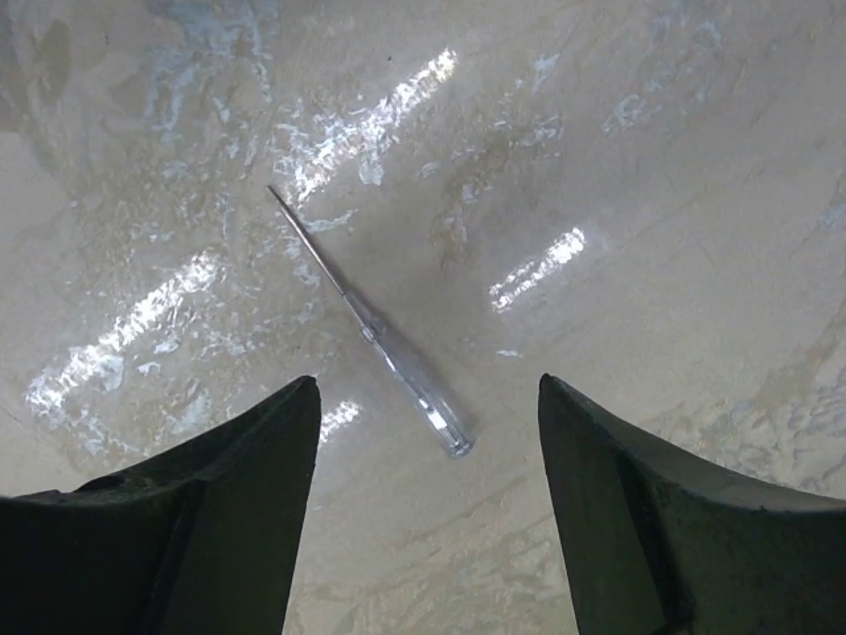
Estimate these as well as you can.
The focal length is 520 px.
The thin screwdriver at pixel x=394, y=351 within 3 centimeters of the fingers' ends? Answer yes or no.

no

